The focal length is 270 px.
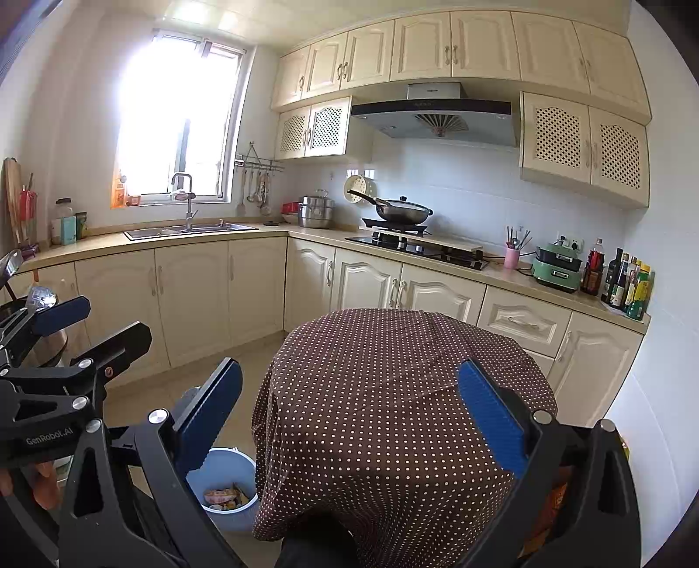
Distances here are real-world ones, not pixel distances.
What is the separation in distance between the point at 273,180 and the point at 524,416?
2.36 metres

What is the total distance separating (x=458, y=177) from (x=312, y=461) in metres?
1.71

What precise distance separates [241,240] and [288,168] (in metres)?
1.09

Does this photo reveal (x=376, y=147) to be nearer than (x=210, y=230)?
No

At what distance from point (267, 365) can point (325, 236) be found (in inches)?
34.23

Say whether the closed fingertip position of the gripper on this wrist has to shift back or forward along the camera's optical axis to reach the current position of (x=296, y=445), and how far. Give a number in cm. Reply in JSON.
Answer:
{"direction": "forward", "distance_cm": 18.3}

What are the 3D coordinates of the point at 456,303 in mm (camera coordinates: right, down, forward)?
(477, 81, 1128)

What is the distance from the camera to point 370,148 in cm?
183.9

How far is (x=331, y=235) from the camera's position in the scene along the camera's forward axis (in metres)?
1.64

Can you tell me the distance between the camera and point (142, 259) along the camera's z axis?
97.9cm

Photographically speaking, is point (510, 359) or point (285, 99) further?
point (285, 99)

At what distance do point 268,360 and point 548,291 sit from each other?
5.214 ft

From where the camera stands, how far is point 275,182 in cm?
213.8

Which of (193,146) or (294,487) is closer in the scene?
(294,487)

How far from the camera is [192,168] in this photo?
1.65 m

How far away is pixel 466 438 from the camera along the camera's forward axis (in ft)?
1.01

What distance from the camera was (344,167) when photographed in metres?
2.04

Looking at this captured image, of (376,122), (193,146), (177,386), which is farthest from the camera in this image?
(193,146)

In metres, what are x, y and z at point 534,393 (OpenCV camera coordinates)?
(0.358, 0.210, 0.396)

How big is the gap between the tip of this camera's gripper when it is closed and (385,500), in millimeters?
286

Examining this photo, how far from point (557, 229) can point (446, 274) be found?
83.3cm

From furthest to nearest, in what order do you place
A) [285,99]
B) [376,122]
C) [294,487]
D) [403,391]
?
1. [285,99]
2. [376,122]
3. [403,391]
4. [294,487]

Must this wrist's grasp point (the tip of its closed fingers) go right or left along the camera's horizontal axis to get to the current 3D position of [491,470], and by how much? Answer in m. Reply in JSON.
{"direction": "right", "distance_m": 0.180}

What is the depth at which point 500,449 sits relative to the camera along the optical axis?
0.07 m

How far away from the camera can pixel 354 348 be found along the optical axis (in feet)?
1.77

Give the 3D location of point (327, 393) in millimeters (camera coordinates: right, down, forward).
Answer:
(-32, 167, 393)

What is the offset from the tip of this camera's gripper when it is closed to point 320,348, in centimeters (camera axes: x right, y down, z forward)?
(-5.7, 9.0, 39.3)
